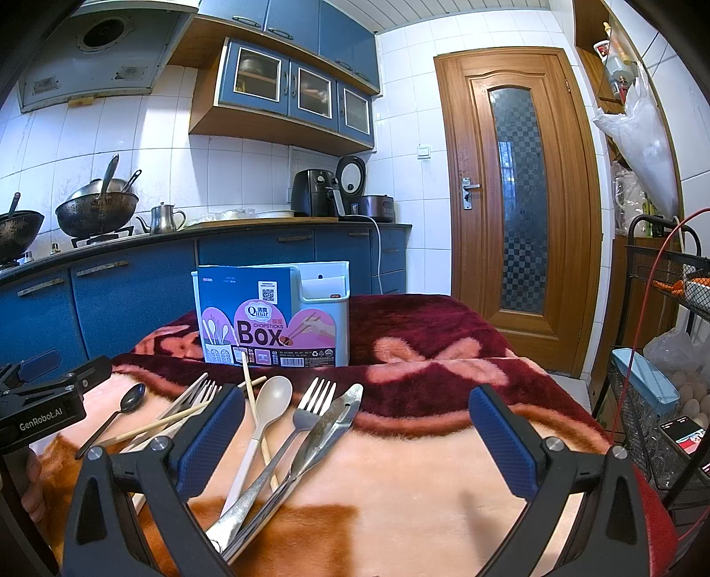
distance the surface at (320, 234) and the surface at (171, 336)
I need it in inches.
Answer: 30 in
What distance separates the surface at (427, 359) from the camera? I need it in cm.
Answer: 33 cm
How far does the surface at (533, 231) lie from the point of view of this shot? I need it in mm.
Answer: 1154 mm
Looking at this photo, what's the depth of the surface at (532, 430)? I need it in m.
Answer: 0.07 m
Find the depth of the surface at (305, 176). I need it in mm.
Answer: 1224 mm
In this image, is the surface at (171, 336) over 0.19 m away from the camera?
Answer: yes
